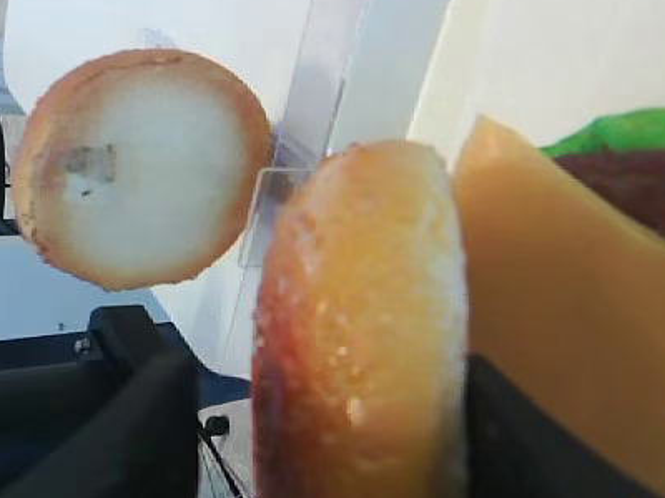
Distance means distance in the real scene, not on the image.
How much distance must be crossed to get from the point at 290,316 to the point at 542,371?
0.065 metres

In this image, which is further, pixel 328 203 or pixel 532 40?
pixel 532 40

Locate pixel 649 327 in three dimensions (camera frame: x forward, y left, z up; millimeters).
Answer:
(140, -54, -13)

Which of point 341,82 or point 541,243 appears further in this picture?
point 341,82

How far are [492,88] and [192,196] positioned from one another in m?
0.123

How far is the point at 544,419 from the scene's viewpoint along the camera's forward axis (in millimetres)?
97

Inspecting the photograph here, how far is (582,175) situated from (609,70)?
6.0 centimetres

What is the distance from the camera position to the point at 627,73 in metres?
0.201

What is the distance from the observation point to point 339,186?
119 mm

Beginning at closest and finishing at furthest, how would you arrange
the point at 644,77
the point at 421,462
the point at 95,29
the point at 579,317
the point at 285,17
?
the point at 421,462 → the point at 579,317 → the point at 644,77 → the point at 285,17 → the point at 95,29

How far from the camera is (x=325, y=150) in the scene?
26.3 centimetres

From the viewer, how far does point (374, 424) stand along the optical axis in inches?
4.10

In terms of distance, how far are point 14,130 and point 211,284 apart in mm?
2132

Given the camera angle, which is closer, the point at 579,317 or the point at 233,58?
the point at 579,317

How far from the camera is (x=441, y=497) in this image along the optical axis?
4.14 inches

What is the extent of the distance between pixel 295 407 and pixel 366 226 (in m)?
0.027

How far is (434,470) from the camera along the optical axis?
105 mm

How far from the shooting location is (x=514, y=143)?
164 mm

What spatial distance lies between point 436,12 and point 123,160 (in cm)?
11.8

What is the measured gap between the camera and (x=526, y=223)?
6.32 inches

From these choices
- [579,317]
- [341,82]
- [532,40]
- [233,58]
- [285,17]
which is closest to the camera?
[579,317]

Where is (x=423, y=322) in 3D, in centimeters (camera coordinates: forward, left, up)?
(10.8, -1.2, -1.0)

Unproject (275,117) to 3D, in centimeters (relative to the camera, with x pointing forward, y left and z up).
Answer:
(33.1, 2.4, 5.4)
